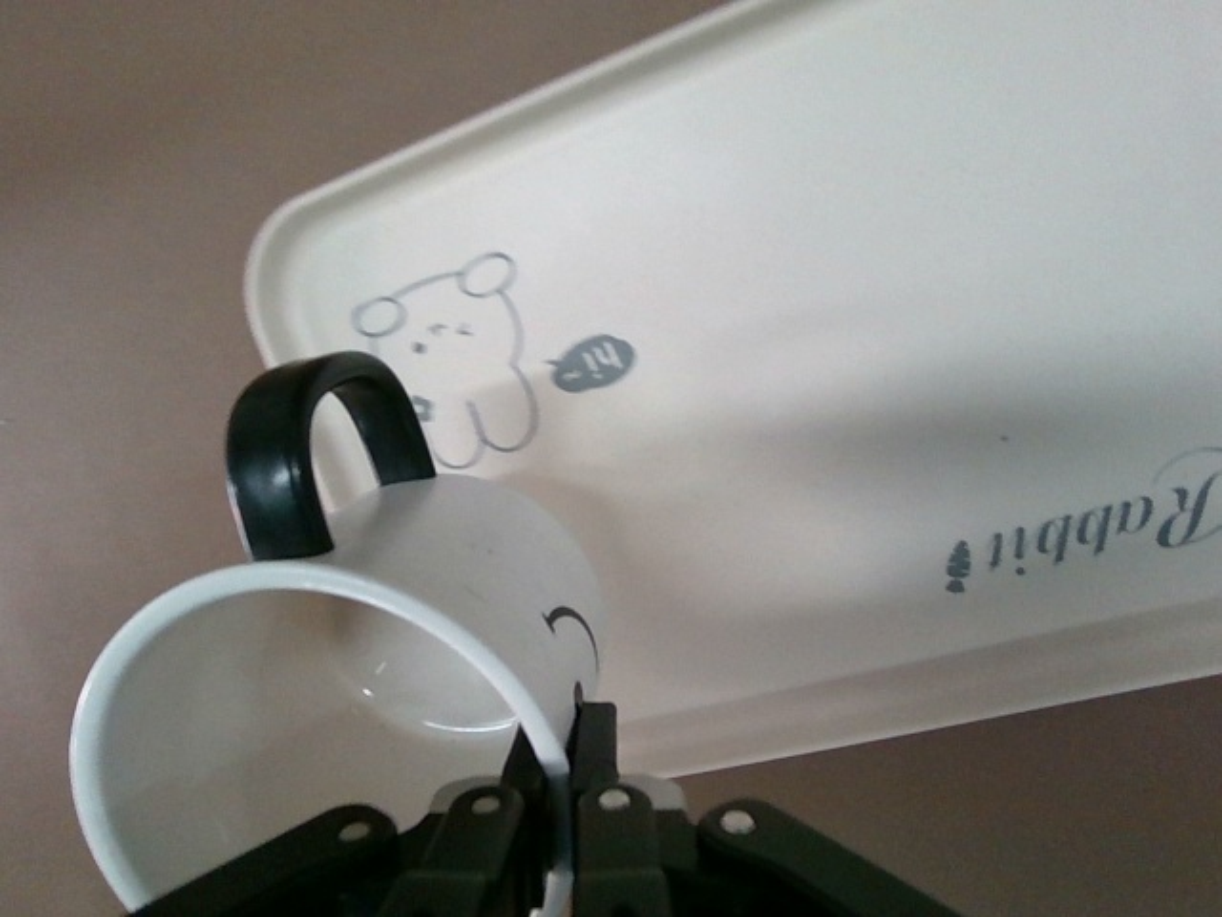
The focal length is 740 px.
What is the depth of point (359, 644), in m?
0.203
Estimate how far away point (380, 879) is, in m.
0.106
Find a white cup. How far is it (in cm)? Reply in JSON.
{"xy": [308, 679], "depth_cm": 19.2}
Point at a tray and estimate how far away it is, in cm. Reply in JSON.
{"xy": [825, 300], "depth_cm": 21.8}
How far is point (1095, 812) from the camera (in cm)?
23.6
